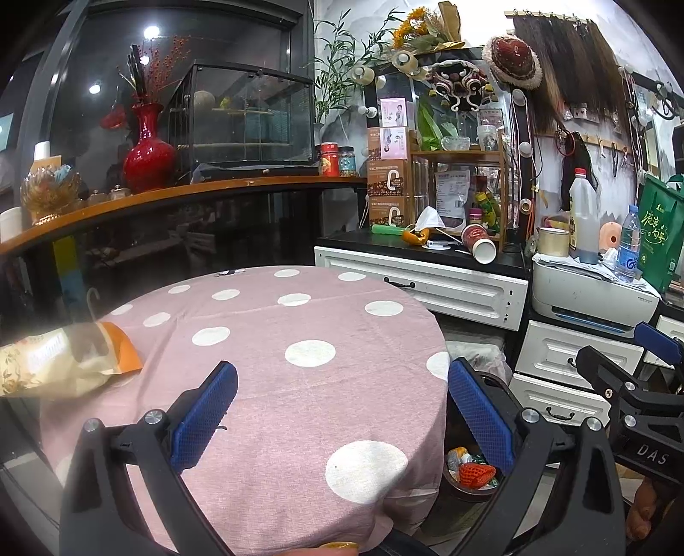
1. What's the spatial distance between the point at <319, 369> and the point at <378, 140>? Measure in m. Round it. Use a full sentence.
Between the point at <319, 369> and the point at <378, 140>, the distance is 1.01 m.
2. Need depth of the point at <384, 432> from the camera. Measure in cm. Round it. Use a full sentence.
The estimated depth of the point at <384, 432> from the camera is 23 cm.
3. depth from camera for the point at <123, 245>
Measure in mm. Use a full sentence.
The point at <123, 245> is at a depth of 1396 mm.
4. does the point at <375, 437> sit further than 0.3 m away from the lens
no
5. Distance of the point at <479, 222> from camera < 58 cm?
no
